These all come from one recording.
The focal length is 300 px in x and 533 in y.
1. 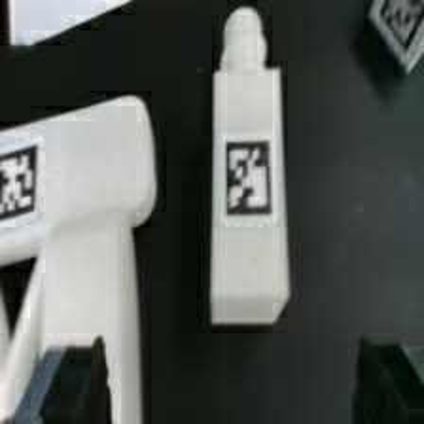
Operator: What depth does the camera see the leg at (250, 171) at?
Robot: 0.128 meters
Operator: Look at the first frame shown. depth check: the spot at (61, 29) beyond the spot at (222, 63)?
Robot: yes
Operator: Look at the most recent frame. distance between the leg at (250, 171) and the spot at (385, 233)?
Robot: 0.076 meters
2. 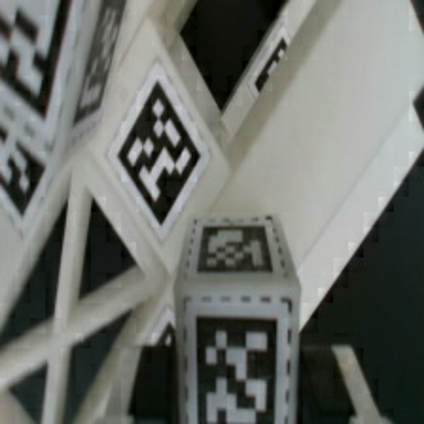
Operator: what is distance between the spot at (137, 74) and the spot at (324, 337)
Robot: 0.194 meters
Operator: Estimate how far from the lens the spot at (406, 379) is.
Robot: 0.240 meters
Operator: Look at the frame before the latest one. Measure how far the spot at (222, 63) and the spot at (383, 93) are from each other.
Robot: 0.093 meters
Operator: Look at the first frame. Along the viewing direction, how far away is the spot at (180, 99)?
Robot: 0.171 meters
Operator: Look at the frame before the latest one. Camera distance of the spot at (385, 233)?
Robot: 0.152 meters
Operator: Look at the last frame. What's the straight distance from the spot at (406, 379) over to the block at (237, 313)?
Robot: 0.235 meters
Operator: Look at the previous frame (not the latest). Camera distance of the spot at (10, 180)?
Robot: 0.140 meters
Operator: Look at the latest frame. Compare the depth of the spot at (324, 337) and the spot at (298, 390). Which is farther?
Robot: the spot at (324, 337)
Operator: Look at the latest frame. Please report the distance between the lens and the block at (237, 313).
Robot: 0.069 meters
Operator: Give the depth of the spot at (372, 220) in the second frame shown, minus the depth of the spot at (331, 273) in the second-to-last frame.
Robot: 0.037 meters
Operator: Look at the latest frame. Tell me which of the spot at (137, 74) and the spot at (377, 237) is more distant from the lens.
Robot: the spot at (377, 237)
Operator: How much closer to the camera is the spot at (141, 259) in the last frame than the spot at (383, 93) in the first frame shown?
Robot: 0.050 meters
